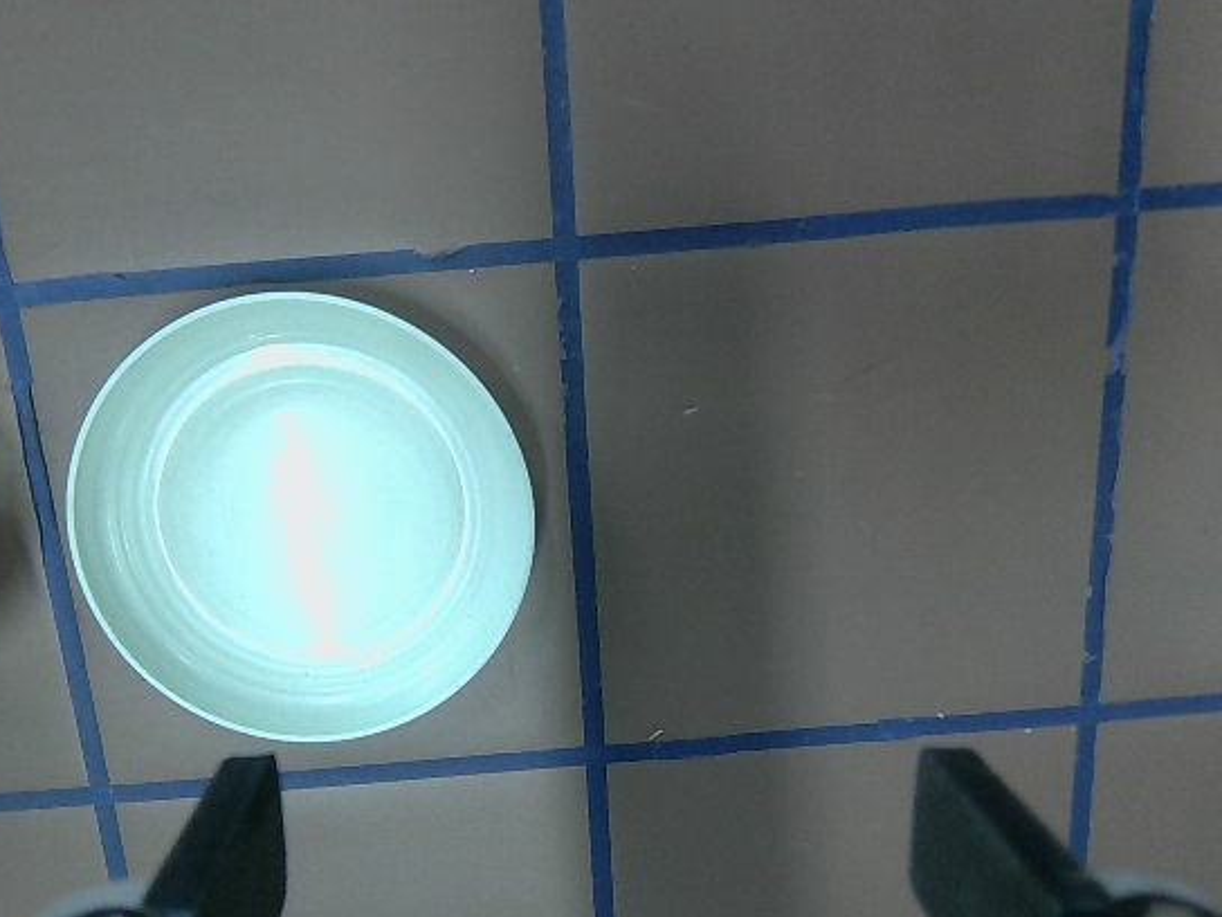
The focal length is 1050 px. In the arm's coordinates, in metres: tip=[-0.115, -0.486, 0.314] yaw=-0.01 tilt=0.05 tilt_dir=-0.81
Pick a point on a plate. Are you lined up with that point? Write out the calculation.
Plate: pixel (302, 497)
Where the gripper would land: (536, 434)
Gap right in the picture ≈ -0.104 m
Gap up in the picture ≈ -0.024 m
Picture right, in the arm's axes = (cos(yaw), sin(yaw)) = (cos(-0.01), sin(-0.01)) = (1.000, -0.010)
Picture up, in the arm's axes = (-sin(yaw), cos(yaw)) = (0.010, 1.000)
Move = gap right × picture right + gap up × picture up = -0.104 × (1.000, -0.010) + (-0.024) × (0.010, 1.000) = (-0.104, -0.023) m
New position = tip + move = (-0.115, -0.486) + (-0.104, -0.023) = (-0.219, -0.509) m
Length of the move = √((-0.104)² + (-0.023)²) = 0.107 m
Lined up (within 0.02 m)? 0.107 ≥ 0.02, so no
